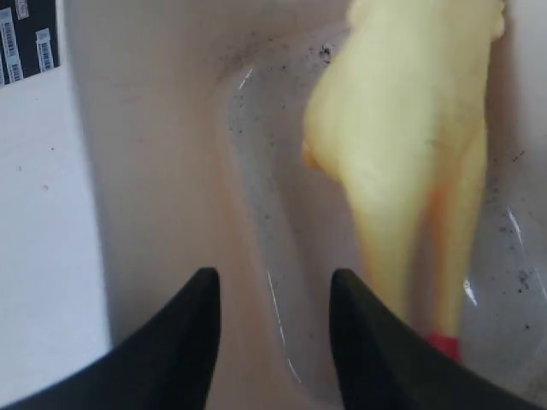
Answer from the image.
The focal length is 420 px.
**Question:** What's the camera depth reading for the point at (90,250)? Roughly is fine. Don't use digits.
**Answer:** twenty-five centimetres

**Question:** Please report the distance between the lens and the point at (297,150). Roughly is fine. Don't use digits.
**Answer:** twenty-five centimetres

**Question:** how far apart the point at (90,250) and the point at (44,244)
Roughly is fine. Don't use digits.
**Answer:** three centimetres

